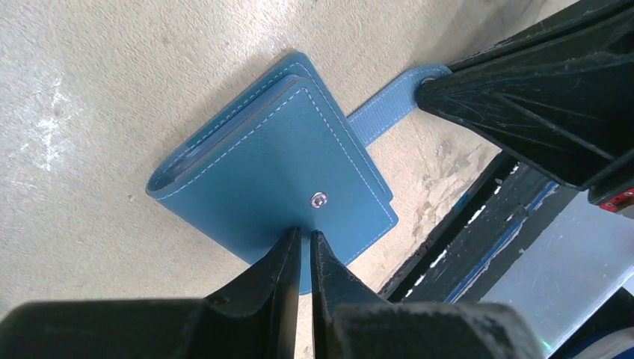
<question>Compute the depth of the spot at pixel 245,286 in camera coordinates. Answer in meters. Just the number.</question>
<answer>0.081</answer>
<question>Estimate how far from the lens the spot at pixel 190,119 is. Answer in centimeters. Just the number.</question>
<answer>12.2</answer>
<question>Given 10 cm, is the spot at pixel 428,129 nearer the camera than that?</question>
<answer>No</answer>
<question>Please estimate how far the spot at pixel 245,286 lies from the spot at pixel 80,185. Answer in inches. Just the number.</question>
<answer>3.2</answer>
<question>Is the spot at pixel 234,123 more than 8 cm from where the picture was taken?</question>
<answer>Yes</answer>
